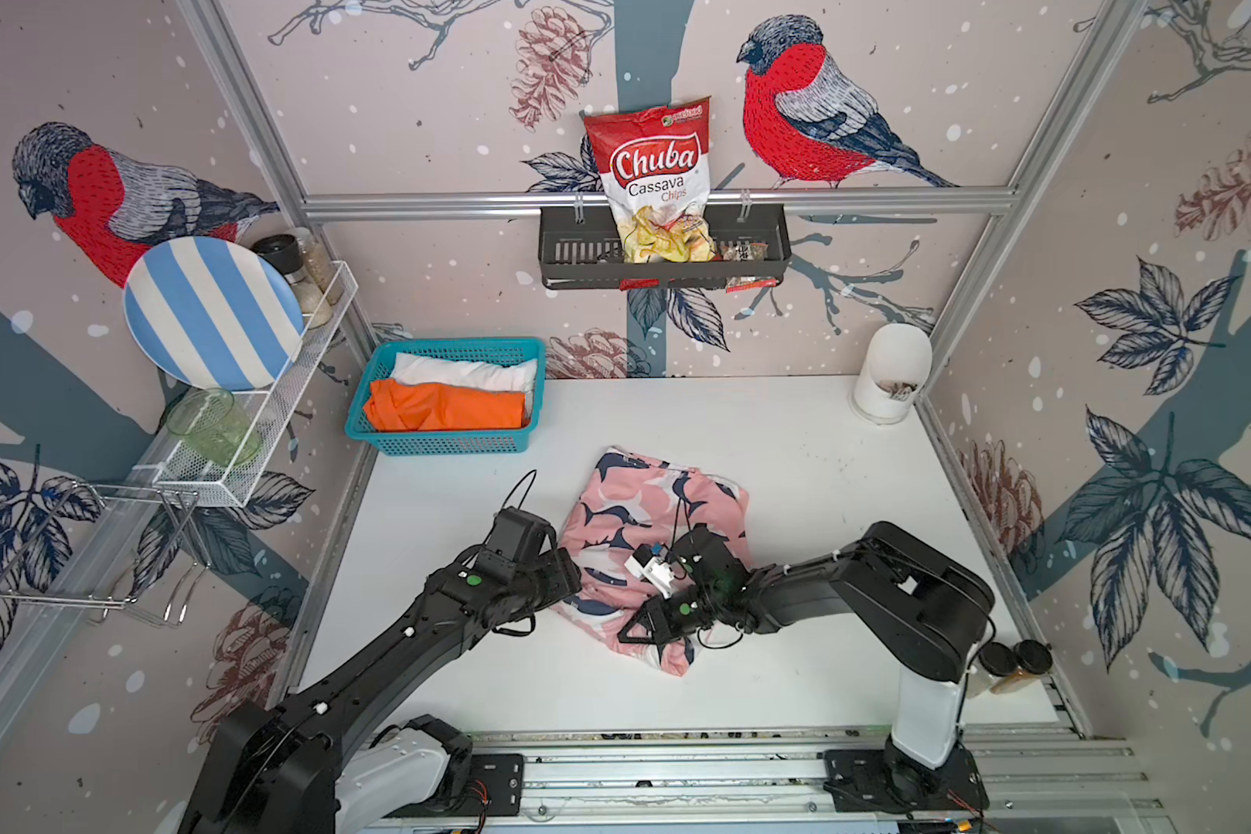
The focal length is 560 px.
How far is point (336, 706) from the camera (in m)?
0.450
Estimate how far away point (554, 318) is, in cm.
116.7
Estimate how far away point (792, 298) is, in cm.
115.3
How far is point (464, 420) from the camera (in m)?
1.089
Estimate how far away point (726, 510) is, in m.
0.999
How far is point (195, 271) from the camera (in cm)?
72.5
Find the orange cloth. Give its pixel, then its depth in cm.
(390, 404), 108.1 cm
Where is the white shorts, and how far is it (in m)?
(519, 379), 1.139 m
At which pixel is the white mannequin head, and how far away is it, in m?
(899, 353), 1.100 m
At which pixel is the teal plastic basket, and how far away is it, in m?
(463, 396), 1.118 m
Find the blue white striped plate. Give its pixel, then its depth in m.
(216, 314), 0.743 m
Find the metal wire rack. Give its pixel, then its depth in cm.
(149, 558), 68.3 cm
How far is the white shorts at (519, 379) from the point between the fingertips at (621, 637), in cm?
54.3
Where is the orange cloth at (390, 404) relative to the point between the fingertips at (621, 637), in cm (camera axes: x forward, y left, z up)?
21.5, 44.6, 36.7
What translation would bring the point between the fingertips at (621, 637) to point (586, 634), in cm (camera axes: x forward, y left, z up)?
0.8, 5.4, 0.1
